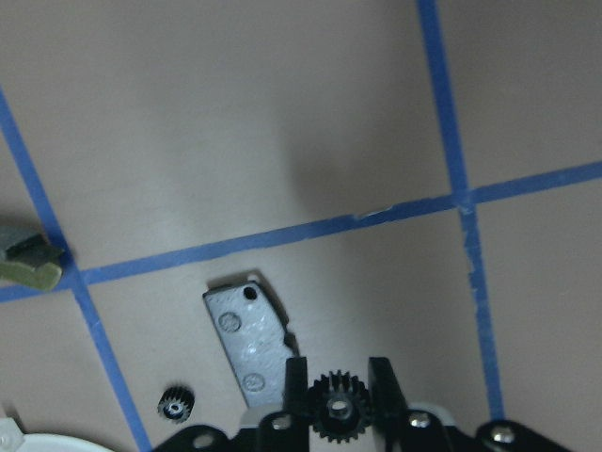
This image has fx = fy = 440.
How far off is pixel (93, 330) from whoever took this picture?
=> 279 millimetres.
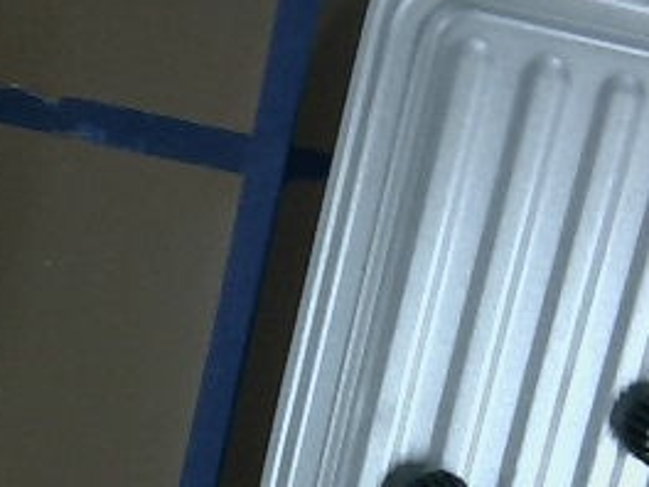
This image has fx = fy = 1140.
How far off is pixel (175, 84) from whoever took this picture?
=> 277 millimetres.
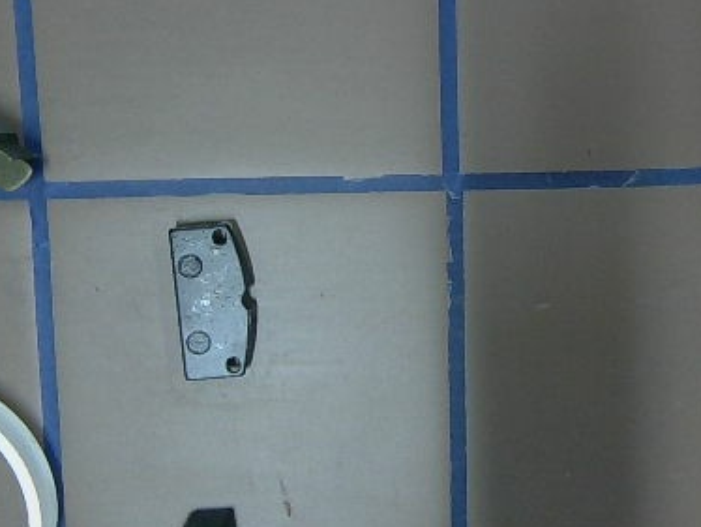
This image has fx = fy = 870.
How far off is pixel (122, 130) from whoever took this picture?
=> 507 millimetres.
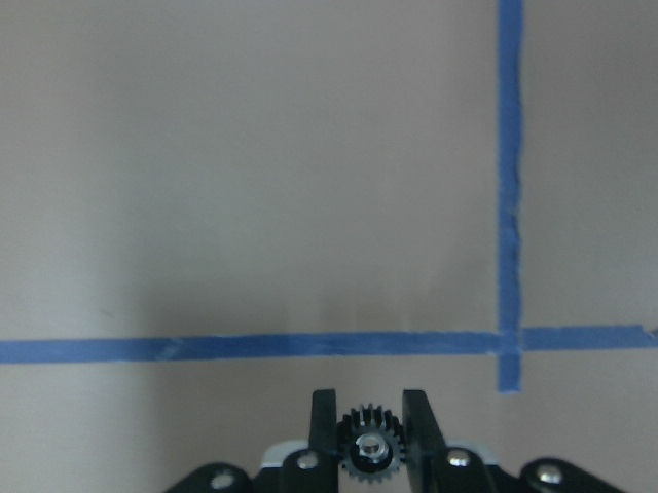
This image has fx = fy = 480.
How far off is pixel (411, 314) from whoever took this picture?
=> 194 millimetres.
